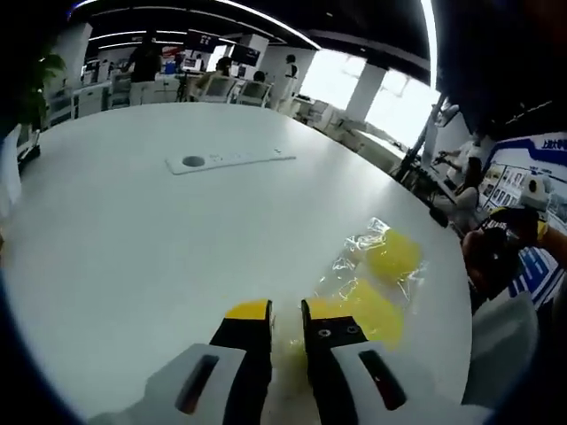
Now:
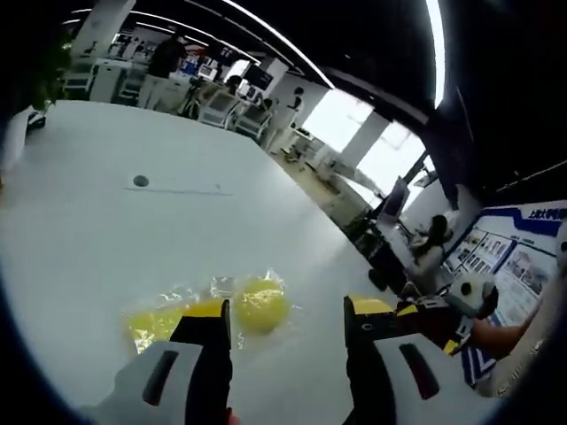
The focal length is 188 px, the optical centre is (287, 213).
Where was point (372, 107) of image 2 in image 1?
[365, 59]
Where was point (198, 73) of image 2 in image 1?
[183, 68]
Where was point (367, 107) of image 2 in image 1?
[359, 60]
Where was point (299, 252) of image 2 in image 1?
[378, 201]
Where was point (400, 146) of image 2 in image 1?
[402, 93]
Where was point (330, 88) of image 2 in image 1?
[317, 49]
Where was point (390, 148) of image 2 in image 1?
[393, 96]
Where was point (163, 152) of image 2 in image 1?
[197, 131]
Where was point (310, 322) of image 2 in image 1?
[419, 265]
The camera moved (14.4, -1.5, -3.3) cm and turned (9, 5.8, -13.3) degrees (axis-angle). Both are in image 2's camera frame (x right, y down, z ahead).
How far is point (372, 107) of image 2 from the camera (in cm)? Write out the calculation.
In image 1: (365, 59)
Lens distortion: too large to triangulate
Depth ≈ 417.2 cm
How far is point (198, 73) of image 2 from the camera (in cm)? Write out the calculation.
In image 1: (183, 68)
Lens distortion: too large to triangulate
Depth ≈ 219.3 cm
